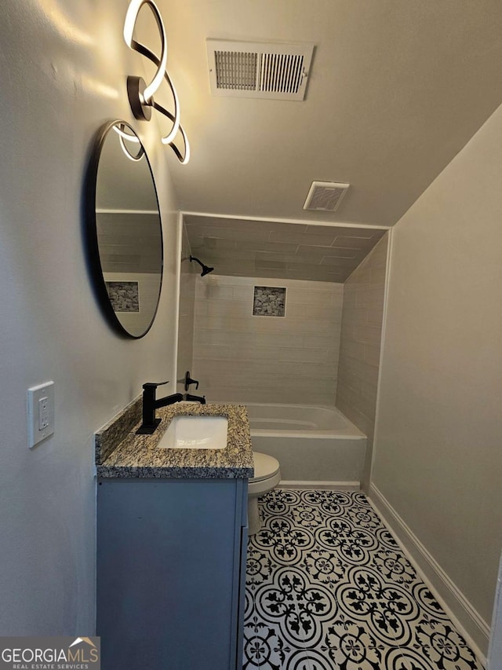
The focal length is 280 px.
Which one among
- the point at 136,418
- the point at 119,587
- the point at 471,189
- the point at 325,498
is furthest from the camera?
the point at 325,498

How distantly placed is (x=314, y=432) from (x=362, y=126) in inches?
81.8

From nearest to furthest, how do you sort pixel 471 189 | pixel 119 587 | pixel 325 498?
pixel 119 587 < pixel 471 189 < pixel 325 498

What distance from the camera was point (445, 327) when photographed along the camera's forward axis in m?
1.50

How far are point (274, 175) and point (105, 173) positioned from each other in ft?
3.85

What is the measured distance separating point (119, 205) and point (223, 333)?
2192 millimetres

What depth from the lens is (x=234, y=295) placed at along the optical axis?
308 centimetres

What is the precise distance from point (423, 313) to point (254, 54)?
1.54 metres

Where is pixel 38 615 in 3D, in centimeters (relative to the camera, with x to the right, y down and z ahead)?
(-48, 63, 63)

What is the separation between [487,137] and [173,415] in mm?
1959

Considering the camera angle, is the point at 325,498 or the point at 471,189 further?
the point at 325,498

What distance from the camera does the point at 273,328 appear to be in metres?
3.13

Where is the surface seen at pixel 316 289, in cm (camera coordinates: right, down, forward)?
(72, -50, 311)

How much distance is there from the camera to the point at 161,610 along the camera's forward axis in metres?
0.91

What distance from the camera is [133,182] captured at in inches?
41.9

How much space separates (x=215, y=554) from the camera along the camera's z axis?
0.91 metres

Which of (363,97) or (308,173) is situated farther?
(308,173)

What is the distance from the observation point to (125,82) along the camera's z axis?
100 cm

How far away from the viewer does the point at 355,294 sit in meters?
2.77

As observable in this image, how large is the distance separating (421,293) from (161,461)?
1.71 m

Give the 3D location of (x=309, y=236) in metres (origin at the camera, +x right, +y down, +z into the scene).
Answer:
(0.48, -0.82, 2.33)

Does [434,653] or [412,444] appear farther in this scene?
[412,444]

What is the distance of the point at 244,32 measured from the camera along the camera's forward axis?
1.04 m
